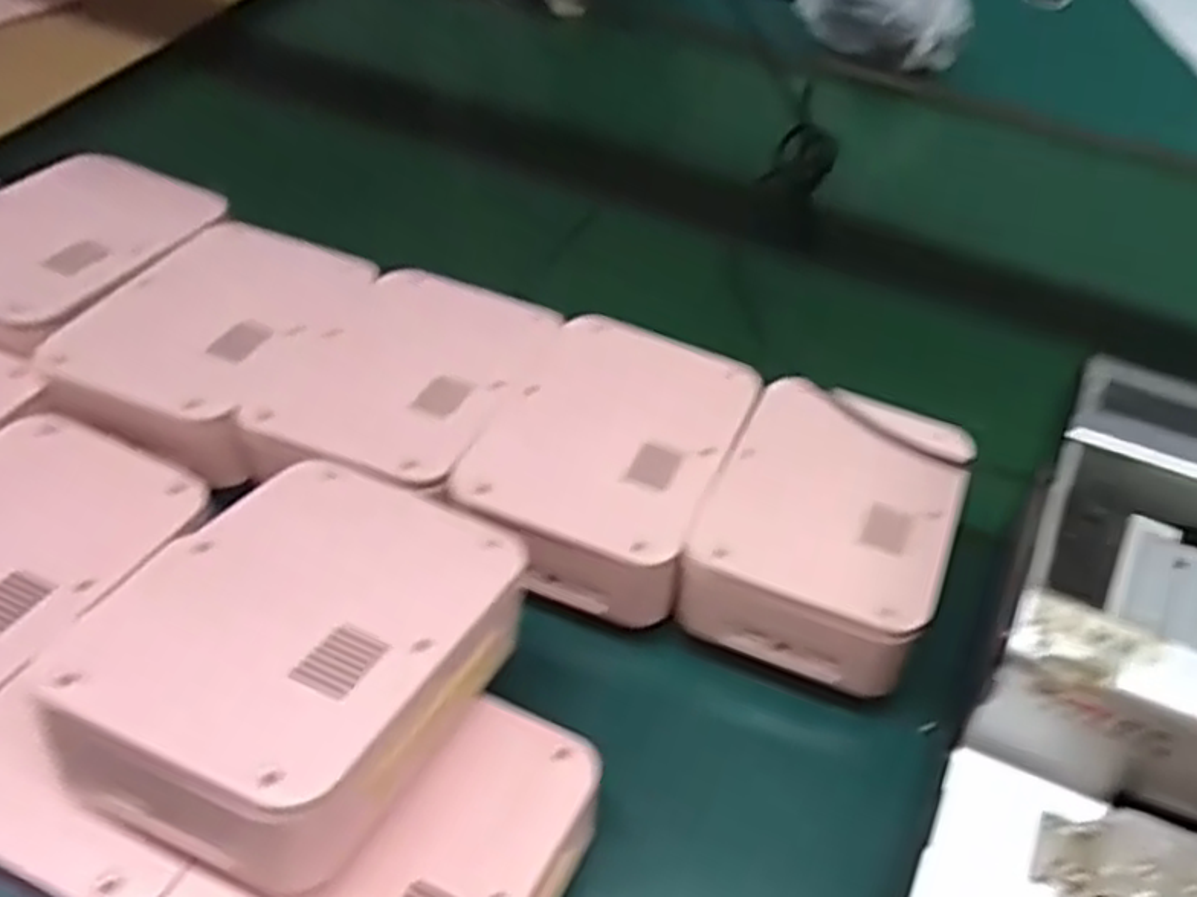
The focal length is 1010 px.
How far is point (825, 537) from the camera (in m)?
0.409
